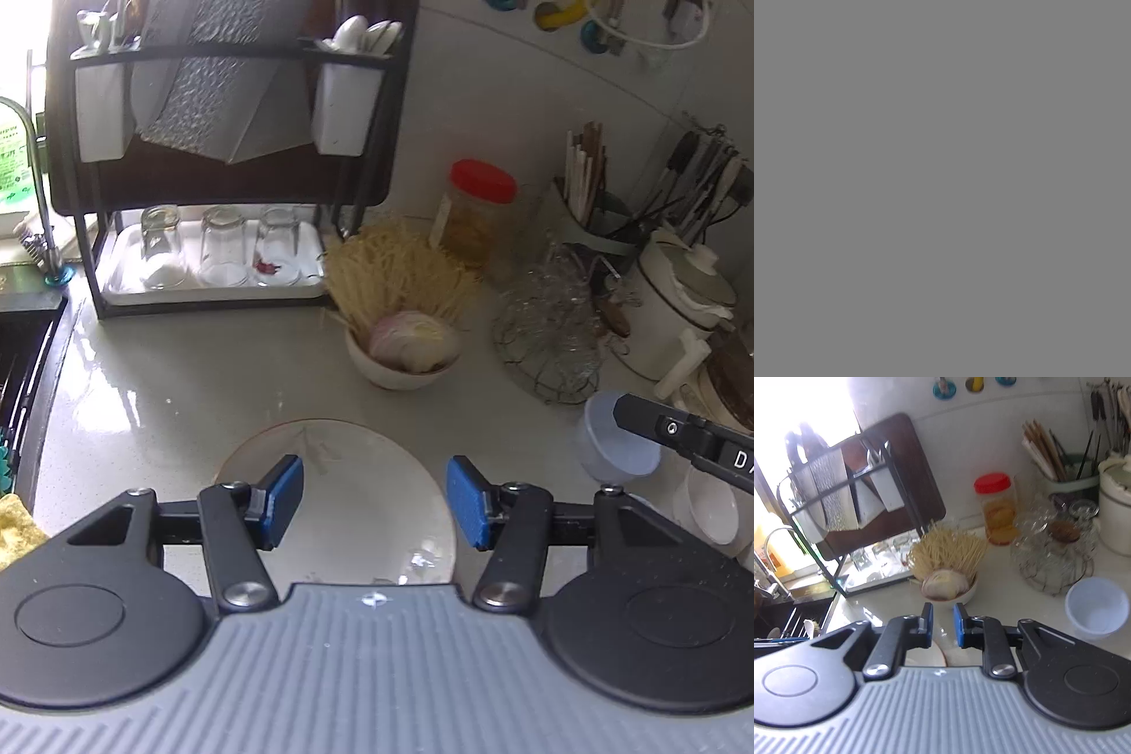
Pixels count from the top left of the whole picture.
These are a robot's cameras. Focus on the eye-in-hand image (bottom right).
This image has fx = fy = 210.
nearer the camera, the blue bowl at (1097, 606) or pixel (951, 442) = the blue bowl at (1097, 606)
pixel (839, 448) observed depth = 34.4 cm
farther item, pixel (1047, 453) vs pixel (1097, 645) = pixel (1047, 453)
distant one of pixel (1115, 504), pixel (1084, 448) = pixel (1084, 448)
d(the blue bowl at (1097, 606), pixel (1047, 453)) = 34.4 cm
pixel (876, 524) depth from viewpoint = 52.8 cm
